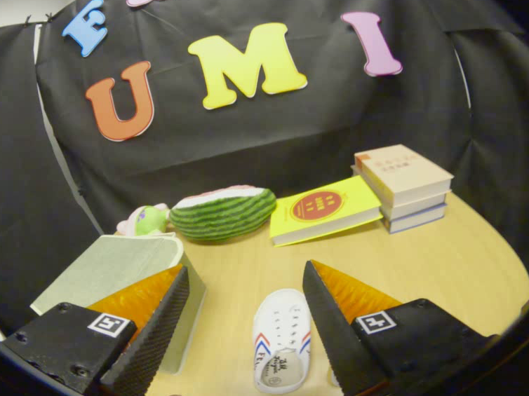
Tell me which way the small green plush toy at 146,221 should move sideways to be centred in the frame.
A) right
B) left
A
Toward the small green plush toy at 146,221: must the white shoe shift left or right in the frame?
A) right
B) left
B
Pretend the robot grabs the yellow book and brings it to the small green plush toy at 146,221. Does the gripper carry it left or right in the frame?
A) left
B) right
A
